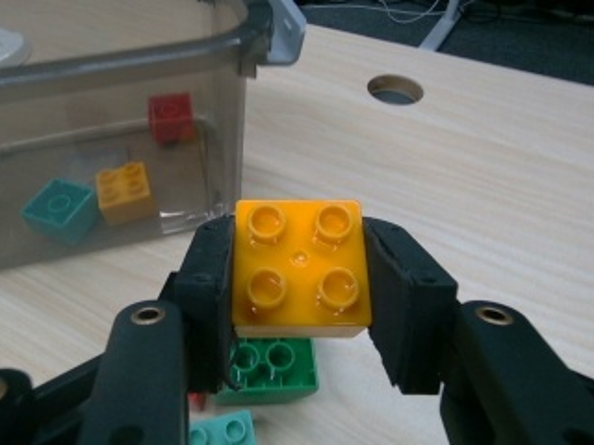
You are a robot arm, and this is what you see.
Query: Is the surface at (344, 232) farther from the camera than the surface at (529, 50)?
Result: nope
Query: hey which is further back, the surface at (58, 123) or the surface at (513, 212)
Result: the surface at (513, 212)
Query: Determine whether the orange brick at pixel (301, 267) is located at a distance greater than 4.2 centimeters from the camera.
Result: yep
